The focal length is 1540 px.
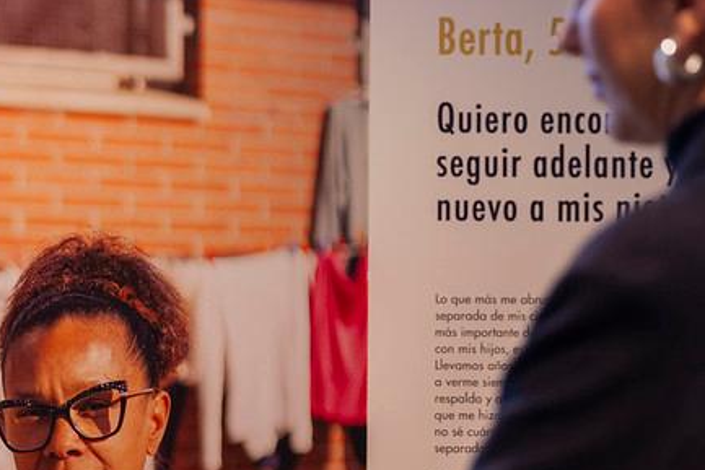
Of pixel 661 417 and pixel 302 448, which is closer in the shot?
pixel 661 417

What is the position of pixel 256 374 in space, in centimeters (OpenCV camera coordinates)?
(-18, 27, 295)

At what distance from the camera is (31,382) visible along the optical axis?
2.78m

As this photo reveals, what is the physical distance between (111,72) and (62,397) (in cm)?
60

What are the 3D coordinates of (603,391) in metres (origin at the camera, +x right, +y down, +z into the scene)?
(0.15, 0.09, 0.92)

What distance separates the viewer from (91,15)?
2826mm

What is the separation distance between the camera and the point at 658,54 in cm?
104

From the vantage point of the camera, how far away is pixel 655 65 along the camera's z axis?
1047 mm

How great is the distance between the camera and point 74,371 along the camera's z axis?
280 centimetres

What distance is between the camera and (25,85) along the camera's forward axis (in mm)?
2801

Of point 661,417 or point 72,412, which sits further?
point 72,412

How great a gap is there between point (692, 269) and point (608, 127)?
225cm

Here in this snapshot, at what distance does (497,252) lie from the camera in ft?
10.0

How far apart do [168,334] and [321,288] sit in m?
0.31

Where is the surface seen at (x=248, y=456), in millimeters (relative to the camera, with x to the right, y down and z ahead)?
(-197, 419, 2940)

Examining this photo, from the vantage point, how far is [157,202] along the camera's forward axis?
288cm

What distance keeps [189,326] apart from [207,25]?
1.86 feet

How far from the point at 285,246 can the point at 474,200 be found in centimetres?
39

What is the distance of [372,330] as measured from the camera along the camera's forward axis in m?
3.03

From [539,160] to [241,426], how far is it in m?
0.79
